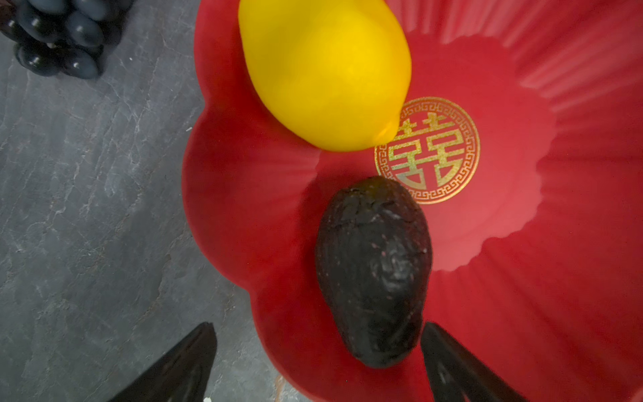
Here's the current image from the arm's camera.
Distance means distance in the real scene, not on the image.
est. distance pixel (x=455, y=56) to pixel (x=436, y=134) = 43 mm.
pixel (x=125, y=198) depth from viewpoint = 182 mm.
depth of pixel (x=53, y=365) = 206 mm.
nearer item, pixel (x=63, y=288) vs pixel (x=436, y=134) = Pixel (x=436, y=134).
far object pixel (x=103, y=175) vs pixel (x=455, y=56) = Pixel (x=103, y=175).
estimated 3D distance, pixel (x=103, y=175) to pixel (x=125, y=198) = 27 mm.
sensor-to-pixel (x=494, y=72) distance = 128 mm.
